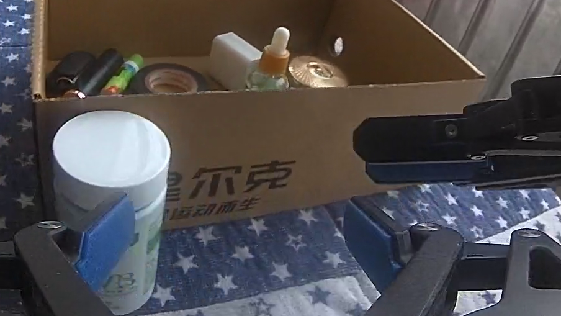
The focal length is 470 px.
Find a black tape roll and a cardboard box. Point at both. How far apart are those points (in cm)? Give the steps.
Black tape roll: at (167, 79), depth ≈ 41.7 cm
Cardboard box: at (412, 58), depth ≈ 39.8 cm
Offset across the image ≈ 22.0 cm
Depth offset = 41.7 - 39.8 = 1.9 cm
Total distance = sqrt(offset across the image^2 + depth offset^2) = sqrt(22.0^2 + 1.9^2) = 22.1 cm
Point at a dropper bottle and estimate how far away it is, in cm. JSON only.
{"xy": [268, 67], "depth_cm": 35.0}
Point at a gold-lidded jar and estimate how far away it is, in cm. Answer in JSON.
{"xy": [316, 73], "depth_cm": 41.2}
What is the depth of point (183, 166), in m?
0.255
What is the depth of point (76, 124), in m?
0.203
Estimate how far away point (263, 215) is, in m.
0.320
